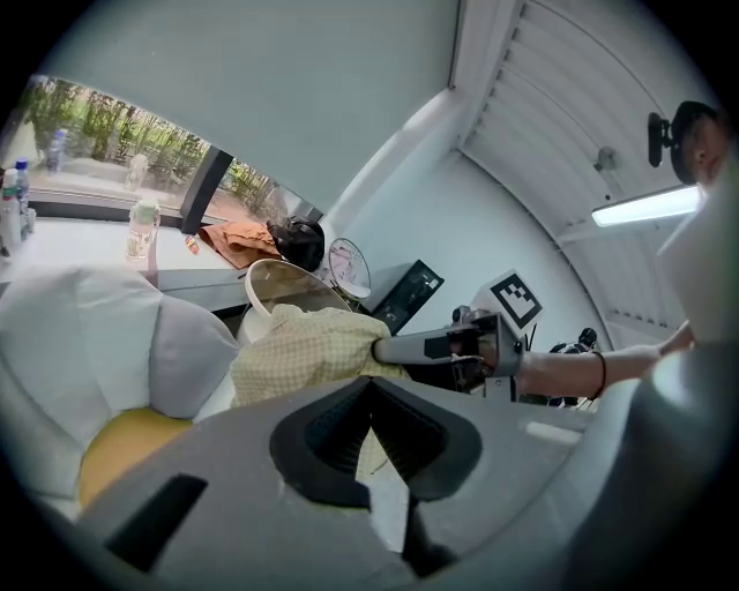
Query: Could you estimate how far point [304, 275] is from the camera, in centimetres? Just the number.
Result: 108
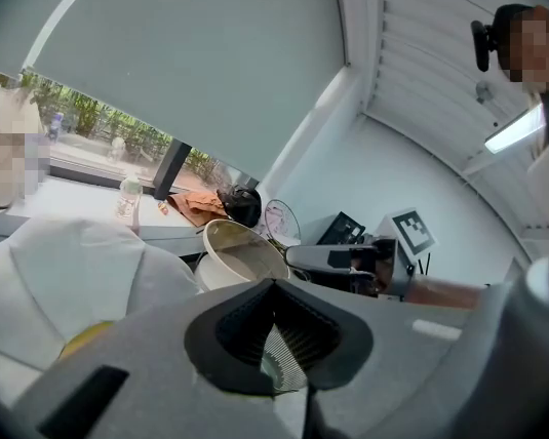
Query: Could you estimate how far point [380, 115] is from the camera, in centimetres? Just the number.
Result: 197
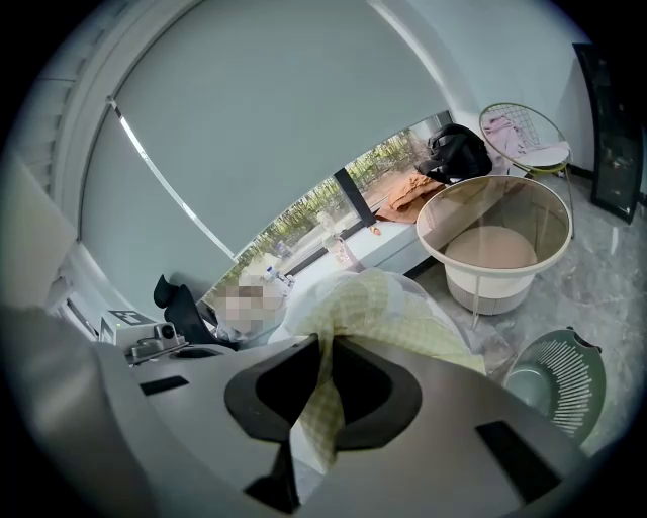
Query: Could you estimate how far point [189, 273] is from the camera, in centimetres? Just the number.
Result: 94
